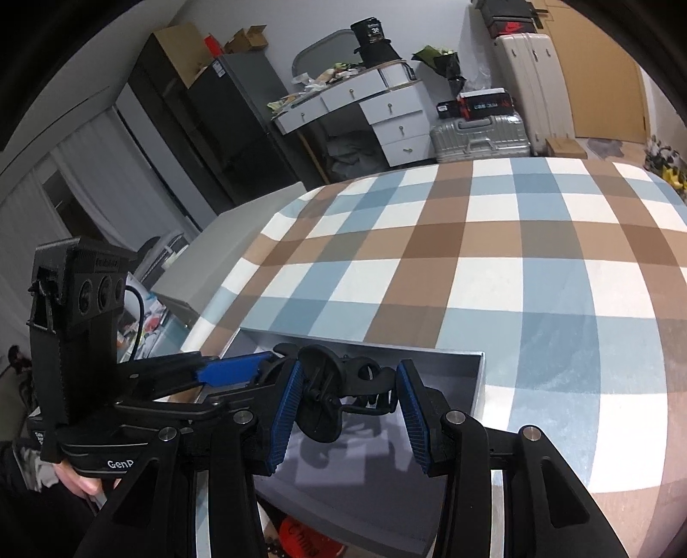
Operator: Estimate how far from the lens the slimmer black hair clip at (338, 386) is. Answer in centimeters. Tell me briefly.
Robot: Somewhere near 11.2 cm.
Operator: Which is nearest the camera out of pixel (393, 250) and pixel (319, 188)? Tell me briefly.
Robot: Should be pixel (393, 250).
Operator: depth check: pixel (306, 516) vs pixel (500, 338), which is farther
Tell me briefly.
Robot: That would be pixel (500, 338).
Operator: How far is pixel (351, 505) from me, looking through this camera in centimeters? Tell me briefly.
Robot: Looks like 12.7 cm.
